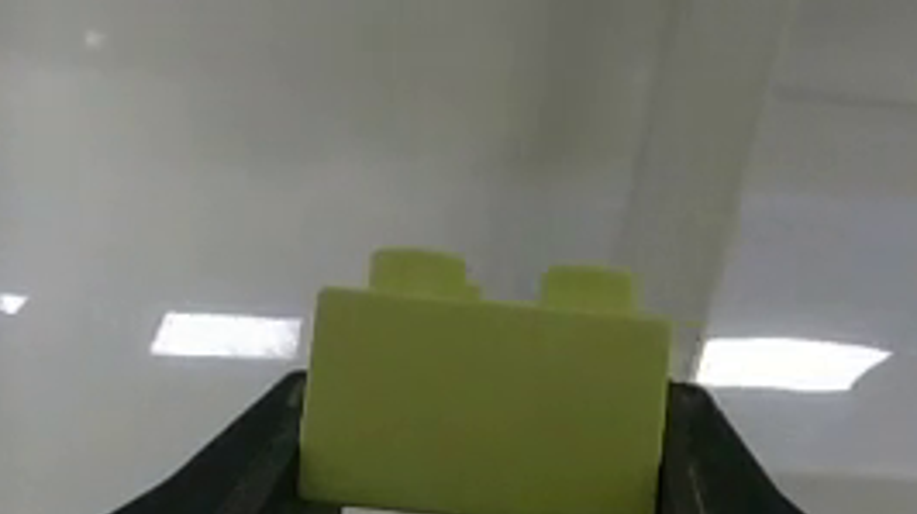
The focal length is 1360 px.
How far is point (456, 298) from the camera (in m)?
0.12
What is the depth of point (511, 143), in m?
0.19
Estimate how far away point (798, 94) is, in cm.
19.3
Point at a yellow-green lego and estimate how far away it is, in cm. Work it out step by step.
Position in the image: (456, 401)
Edges: (311, 369), (664, 406)
Size in the image = √((664 − 311)² + (406 − 369)²) = 355 px
Real size ≈ 3.1 cm
Distance = focal length × real size ÷ size in the image = 1360 × 3.1 ÷ 355 = 11.9 cm
